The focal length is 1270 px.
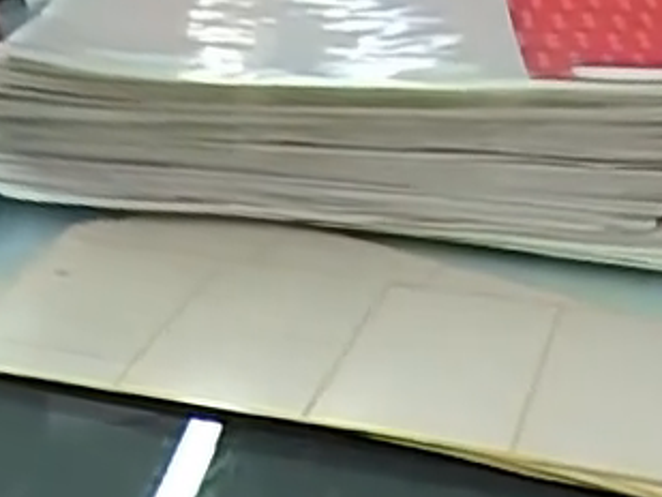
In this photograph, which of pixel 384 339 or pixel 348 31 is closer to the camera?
pixel 384 339

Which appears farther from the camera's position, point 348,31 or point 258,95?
point 348,31

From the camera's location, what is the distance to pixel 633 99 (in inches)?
18.78

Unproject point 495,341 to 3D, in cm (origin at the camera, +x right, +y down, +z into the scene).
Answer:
(5.9, 3.3, 45.0)

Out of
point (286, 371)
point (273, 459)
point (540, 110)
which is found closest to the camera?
point (273, 459)

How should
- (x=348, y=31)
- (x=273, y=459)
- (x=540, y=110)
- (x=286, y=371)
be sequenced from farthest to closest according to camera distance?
(x=348, y=31) > (x=540, y=110) > (x=286, y=371) > (x=273, y=459)

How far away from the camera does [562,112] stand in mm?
479

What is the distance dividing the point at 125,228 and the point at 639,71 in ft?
0.71

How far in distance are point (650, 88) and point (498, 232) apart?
80 mm

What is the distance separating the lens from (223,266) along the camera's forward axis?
49.4 cm

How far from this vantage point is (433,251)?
50.4cm

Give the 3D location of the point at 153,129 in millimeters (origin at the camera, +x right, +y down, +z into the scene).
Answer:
(-70, -47, 510)

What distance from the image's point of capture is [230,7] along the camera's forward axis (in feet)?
1.93

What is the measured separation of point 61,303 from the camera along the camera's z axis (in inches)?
18.92

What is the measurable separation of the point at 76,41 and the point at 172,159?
0.06 meters

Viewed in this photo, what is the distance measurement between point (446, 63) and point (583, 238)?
8.7 cm

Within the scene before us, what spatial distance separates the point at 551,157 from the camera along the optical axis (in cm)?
48.8

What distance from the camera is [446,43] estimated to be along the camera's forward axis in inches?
20.63

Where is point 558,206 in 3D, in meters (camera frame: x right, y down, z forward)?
(0.089, -0.016, 0.492)

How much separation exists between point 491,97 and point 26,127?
188 mm

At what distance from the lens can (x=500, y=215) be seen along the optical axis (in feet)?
1.63

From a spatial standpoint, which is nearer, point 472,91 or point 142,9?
point 472,91

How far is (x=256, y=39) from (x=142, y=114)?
0.07m
